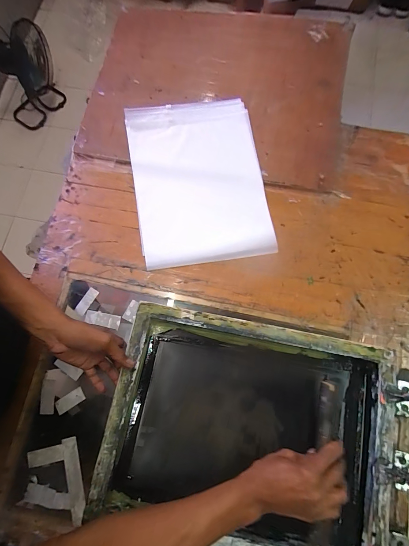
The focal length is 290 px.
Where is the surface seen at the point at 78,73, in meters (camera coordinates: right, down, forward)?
(-0.731, -1.114, 1.734)

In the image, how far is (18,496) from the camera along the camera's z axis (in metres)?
0.421

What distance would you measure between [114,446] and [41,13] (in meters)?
2.168

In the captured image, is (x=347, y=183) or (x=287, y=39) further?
(x=287, y=39)

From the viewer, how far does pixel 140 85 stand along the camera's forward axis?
28.02 inches

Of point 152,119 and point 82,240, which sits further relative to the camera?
point 152,119

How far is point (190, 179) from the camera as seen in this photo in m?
0.648

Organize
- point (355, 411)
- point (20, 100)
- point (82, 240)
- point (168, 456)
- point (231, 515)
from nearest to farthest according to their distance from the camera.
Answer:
point (231, 515)
point (168, 456)
point (355, 411)
point (82, 240)
point (20, 100)

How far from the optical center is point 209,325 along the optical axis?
49.3 centimetres

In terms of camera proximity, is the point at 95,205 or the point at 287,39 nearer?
the point at 95,205

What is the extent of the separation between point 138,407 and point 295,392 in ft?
0.914

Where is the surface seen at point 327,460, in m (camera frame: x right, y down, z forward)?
(0.157, 0.244, 0.359)

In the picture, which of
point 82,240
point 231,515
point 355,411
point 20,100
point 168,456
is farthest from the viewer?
point 20,100

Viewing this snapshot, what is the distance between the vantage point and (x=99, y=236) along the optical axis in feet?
1.970

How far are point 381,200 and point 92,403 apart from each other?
0.713m

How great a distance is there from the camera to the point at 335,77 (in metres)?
0.726

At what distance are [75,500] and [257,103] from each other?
0.878m

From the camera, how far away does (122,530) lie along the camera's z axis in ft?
0.950

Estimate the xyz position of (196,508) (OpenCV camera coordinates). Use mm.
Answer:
(-10, 293, 323)

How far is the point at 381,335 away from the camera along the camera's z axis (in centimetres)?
55.8

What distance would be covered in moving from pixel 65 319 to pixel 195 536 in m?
0.325

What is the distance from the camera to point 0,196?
4.753 ft

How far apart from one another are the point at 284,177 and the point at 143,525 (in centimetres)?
66.0
